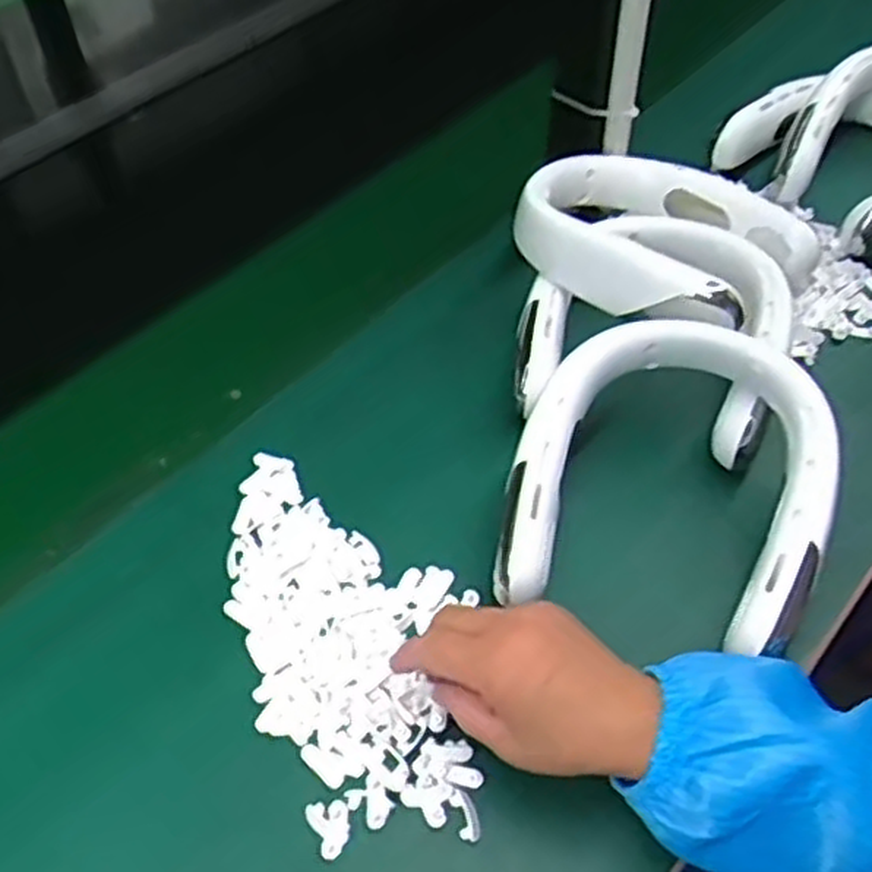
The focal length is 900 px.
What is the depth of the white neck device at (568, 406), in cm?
53.5
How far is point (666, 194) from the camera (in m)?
0.629
